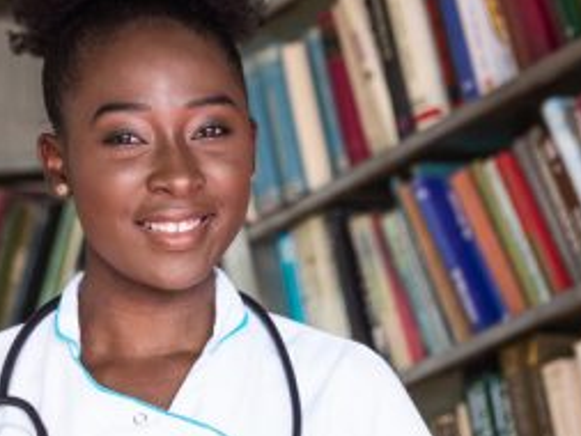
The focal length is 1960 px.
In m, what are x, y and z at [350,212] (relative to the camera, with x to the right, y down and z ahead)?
(0.09, -0.01, 2.81)

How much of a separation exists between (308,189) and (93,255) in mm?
1323

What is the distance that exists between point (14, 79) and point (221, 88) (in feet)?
10.8

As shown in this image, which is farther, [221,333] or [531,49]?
[531,49]

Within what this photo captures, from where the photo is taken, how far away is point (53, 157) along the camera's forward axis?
1.53 m

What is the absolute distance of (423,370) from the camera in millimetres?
2587

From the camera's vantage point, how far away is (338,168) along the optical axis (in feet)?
9.16

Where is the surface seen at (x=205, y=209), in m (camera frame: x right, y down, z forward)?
(-0.06, -0.01, 1.44)

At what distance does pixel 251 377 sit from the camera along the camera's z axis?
1450 mm

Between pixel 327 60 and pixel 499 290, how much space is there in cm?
46

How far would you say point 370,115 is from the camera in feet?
8.98

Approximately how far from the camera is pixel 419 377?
2602mm

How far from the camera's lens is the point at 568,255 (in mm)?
2466

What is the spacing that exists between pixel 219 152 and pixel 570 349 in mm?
1158

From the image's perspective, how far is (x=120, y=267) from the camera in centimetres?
146

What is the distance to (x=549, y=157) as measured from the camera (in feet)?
8.13

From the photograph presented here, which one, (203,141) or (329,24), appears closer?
(203,141)

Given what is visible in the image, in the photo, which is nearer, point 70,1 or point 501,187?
point 70,1

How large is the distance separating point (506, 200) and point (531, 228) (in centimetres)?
5

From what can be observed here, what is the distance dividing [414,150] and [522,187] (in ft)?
0.58

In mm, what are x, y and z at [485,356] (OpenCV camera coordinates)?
(260, 185, 2611)
